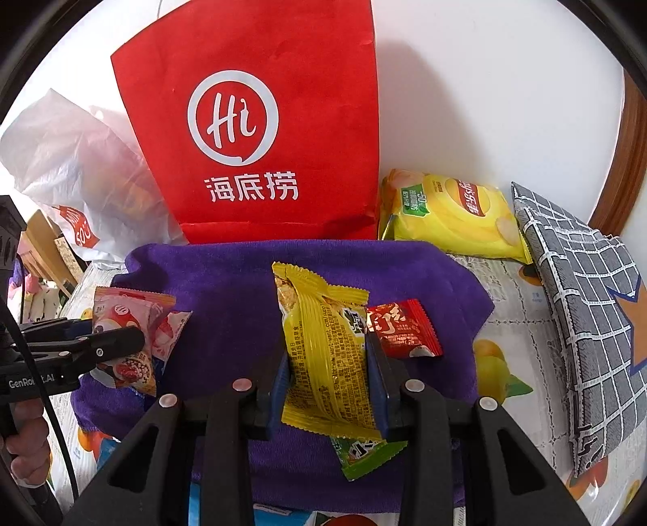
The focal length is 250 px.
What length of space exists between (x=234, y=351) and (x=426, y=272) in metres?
0.176

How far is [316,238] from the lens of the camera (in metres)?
0.230

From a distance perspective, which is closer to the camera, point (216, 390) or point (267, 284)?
point (216, 390)

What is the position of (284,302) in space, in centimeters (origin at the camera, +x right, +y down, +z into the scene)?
(-2.0, 1.2, 10.9)

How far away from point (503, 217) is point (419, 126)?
14.7 centimetres

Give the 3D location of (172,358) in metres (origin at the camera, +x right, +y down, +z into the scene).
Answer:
(-0.143, 0.076, 0.187)

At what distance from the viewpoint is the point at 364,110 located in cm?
13.6

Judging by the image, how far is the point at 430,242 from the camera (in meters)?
0.227

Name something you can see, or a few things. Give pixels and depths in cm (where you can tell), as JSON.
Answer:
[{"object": "white round logo", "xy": [259, 134], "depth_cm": 16.0}, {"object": "yellow crisp bag", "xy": [453, 219], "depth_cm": 22.5}, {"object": "green wrapper", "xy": [364, 453], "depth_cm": 12.1}, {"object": "small red wrapper", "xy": [404, 330], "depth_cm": 16.7}, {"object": "flat yellow foil snack packet", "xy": [324, 348], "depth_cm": 9.8}, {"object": "grey checked fabric pouch", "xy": [582, 291]}]

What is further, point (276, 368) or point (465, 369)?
point (465, 369)

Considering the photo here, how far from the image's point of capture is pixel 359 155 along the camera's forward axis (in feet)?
0.536

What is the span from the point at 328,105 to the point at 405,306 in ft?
0.524

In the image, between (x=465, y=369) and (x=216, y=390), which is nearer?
(x=465, y=369)

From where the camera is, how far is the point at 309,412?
101 millimetres

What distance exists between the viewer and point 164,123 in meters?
0.152

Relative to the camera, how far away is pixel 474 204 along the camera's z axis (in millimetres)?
235

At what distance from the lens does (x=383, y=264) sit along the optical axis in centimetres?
21.8

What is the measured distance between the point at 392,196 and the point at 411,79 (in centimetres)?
14.8
